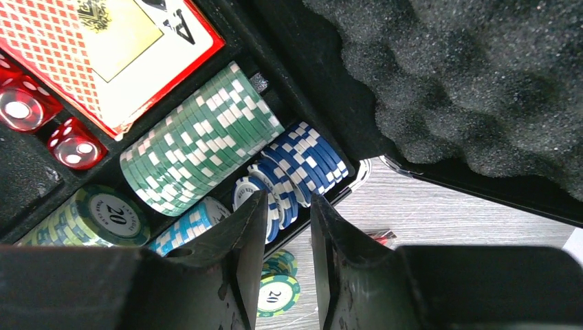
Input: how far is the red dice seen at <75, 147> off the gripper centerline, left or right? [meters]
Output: Should be 0.092 meters to the left.
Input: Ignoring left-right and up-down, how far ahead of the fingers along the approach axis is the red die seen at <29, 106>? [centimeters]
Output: About 1.1 centimeters, forward only.
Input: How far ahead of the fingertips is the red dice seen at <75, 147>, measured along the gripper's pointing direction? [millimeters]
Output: 6 millimeters ahead.
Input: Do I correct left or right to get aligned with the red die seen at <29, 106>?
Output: The answer is left.
